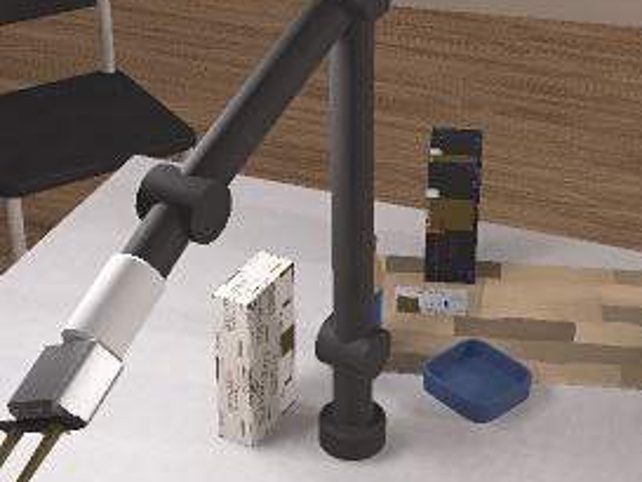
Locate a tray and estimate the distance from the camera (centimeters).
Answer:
(476, 379), 147.5 centimeters

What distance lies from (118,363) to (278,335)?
0.399 metres

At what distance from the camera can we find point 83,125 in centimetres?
287.2

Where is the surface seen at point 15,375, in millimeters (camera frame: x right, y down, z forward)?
(-329, 144, 1493)

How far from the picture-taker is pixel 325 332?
1321 mm

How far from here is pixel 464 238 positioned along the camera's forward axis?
160.5cm

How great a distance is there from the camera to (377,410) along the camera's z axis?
4.534 ft

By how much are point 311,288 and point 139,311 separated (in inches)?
24.66

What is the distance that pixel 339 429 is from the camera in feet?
4.455

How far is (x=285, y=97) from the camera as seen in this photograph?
3.585ft

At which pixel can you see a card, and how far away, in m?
(431, 302), 1.605 m

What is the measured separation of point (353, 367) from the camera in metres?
1.309

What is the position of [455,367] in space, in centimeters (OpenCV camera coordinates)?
(14.7, 13.8, 149.3)

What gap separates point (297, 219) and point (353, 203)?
1.807ft

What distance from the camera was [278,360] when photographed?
1388 mm
